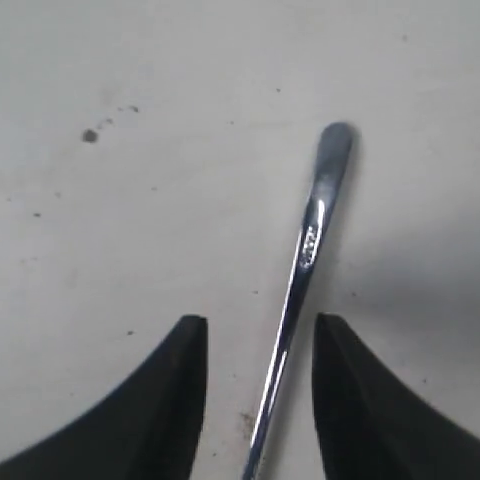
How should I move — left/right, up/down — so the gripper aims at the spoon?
right 2.4 cm, then up 4.0 cm
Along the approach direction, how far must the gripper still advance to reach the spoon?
approximately 5.2 cm
